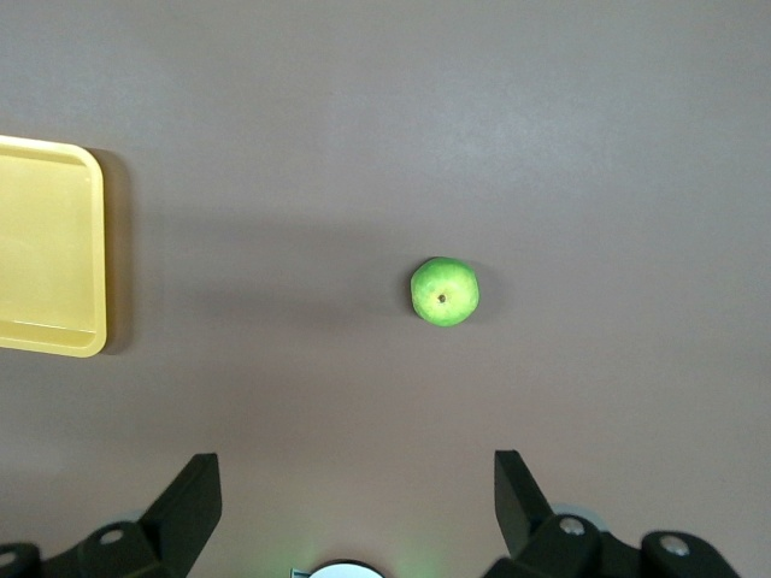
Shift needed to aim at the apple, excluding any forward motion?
right by 7.7 cm and up by 1.6 cm
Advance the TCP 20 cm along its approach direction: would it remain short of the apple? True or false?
true
